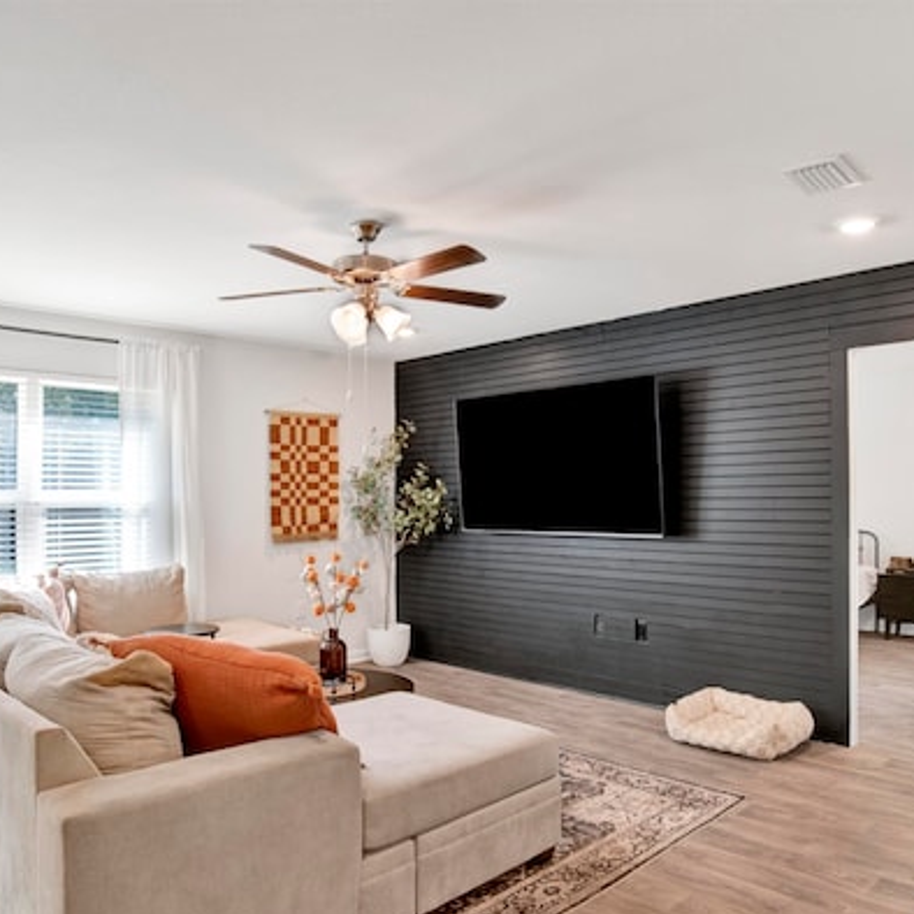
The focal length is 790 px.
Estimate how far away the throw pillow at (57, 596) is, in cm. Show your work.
Edge pixels: (42, 573), (75, 632)
Real span ≈ 39.2 cm
Span in the image = √((75 − 42)² + (632 − 573)²) = 68 px
Depth = focal length × real span ÷ span in the image = 790 × 39.2 ÷ 68 = 455.4 cm
